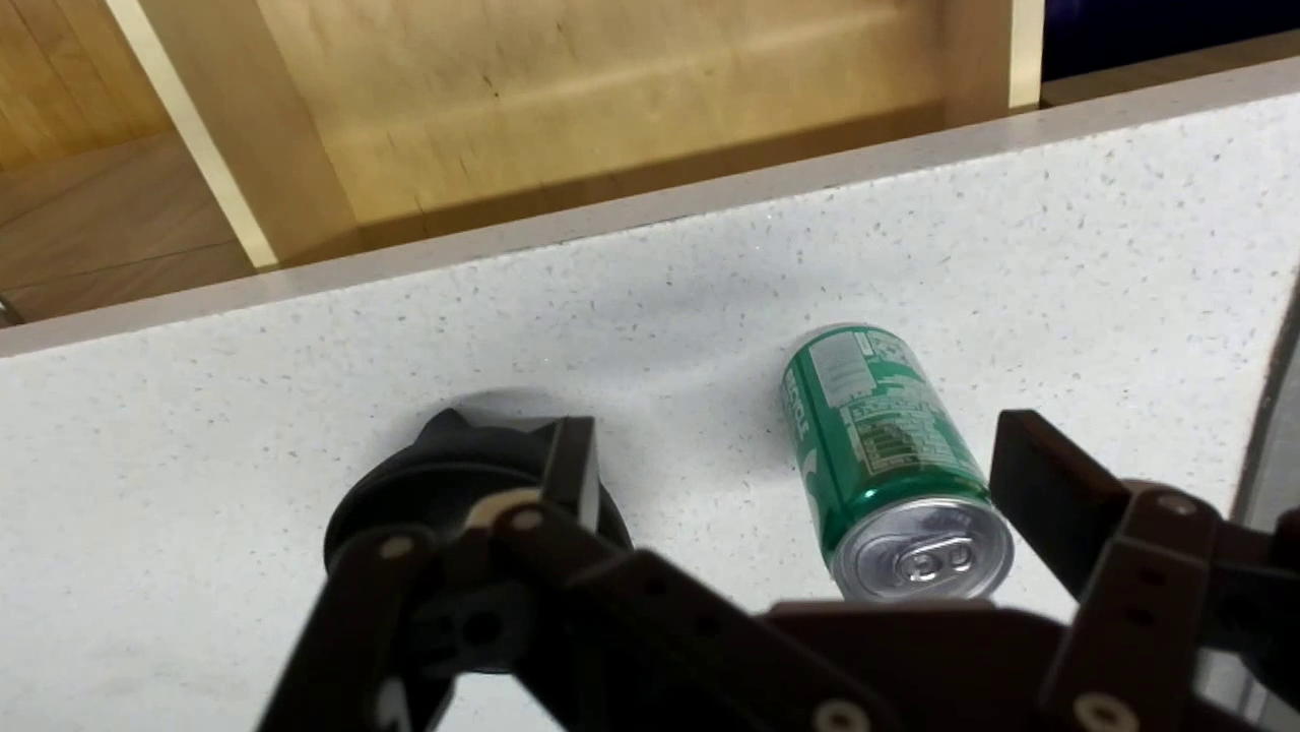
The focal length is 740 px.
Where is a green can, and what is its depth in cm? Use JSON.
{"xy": [888, 432], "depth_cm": 23.5}
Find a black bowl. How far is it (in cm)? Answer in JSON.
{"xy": [432, 482], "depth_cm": 27.2}
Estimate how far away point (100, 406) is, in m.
0.326
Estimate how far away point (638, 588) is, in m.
0.090
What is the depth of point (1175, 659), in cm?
7.5
